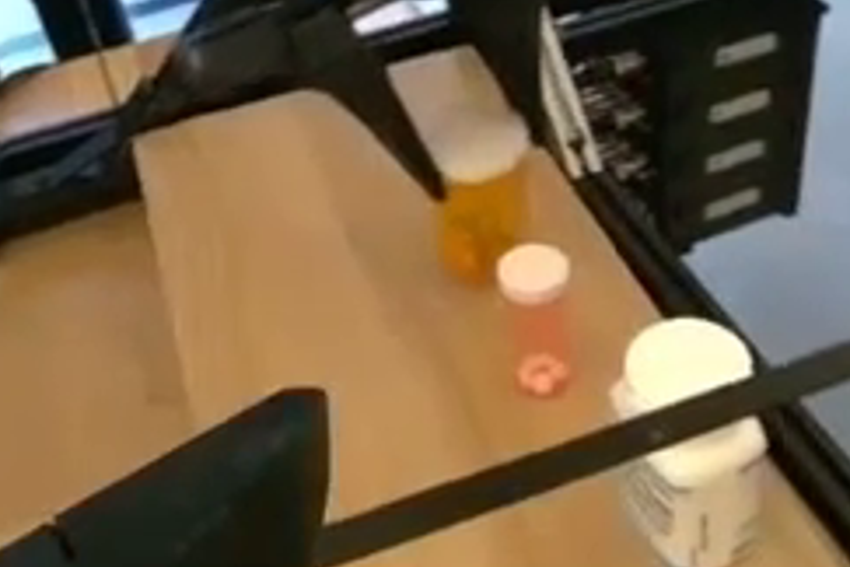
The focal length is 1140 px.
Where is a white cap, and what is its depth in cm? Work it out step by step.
Position in the image: (480, 148)
Endpoints: (438, 160), (527, 130)
Span in pixels = sqrt((527 - 438)**2 + (160 - 130)**2) = 94 px
Actual span ~ 3.9 cm
Distance from the camera = focal length * actual span / span in pixels = 1140 * 3.9 / 94 = 47.3 cm
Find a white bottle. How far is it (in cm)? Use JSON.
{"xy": [697, 484], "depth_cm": 35.4}
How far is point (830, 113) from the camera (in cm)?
206.0
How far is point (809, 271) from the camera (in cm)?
174.4
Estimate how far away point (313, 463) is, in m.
0.10
